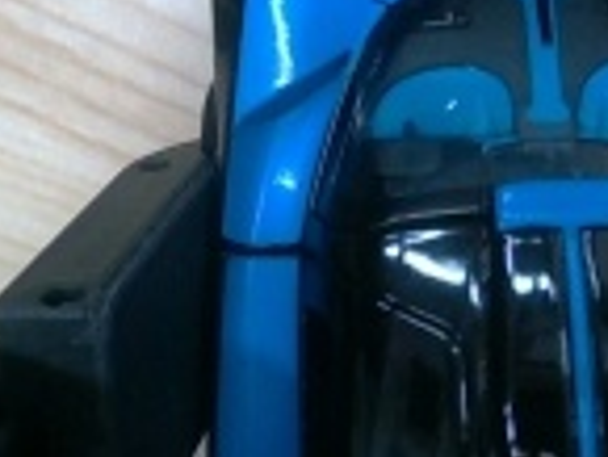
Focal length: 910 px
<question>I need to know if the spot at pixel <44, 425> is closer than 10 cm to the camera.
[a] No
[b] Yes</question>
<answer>b</answer>
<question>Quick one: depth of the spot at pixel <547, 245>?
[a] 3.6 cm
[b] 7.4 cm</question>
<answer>b</answer>
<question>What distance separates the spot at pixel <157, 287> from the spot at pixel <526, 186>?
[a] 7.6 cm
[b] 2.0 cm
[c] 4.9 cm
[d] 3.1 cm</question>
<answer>d</answer>
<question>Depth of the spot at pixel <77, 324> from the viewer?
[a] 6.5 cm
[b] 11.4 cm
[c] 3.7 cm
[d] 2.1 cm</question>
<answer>a</answer>
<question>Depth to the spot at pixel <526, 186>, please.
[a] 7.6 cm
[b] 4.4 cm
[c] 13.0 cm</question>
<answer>a</answer>
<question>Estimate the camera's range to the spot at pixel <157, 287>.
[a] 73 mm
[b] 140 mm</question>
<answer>a</answer>
